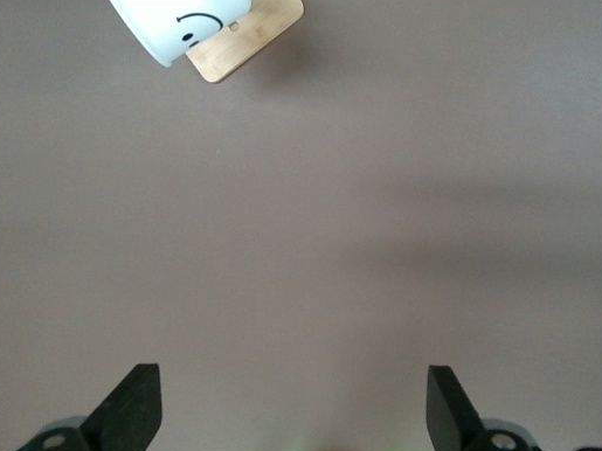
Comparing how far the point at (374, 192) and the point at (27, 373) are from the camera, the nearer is the point at (374, 192).
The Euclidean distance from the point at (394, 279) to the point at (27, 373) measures 59.7 cm.
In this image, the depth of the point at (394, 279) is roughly 65.1 cm.
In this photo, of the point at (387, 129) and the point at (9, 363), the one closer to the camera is the point at (387, 129).
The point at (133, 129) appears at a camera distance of 63.8 cm.
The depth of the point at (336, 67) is 59.3 cm.
